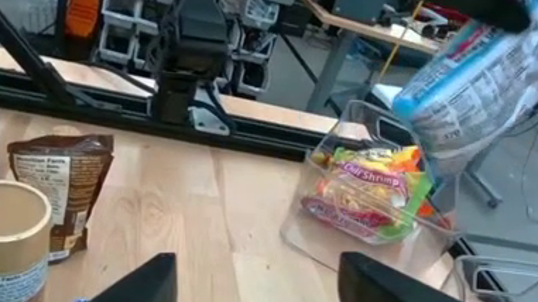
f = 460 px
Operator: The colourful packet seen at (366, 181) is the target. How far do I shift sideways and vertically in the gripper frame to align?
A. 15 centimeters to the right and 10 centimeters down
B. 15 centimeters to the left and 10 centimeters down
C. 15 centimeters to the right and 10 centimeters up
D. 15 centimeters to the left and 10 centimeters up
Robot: A.
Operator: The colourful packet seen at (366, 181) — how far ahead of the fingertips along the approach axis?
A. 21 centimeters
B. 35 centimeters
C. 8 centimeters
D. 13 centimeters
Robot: B.
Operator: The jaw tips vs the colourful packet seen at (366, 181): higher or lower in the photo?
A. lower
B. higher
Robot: A.
